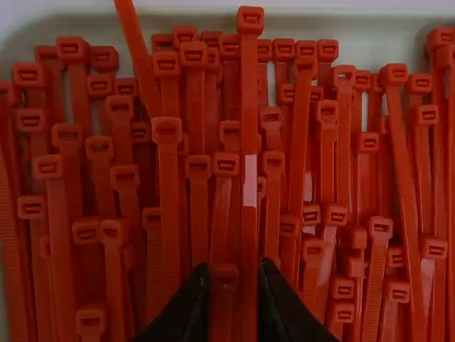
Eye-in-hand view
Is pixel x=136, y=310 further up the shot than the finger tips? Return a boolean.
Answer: False.
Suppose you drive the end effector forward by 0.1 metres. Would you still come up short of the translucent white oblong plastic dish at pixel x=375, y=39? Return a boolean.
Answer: False
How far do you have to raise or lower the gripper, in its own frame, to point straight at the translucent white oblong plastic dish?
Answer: Offset is 0.072 metres up.
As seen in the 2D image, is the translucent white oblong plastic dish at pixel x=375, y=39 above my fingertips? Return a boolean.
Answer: True.
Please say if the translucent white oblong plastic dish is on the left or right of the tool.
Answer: The translucent white oblong plastic dish? right.
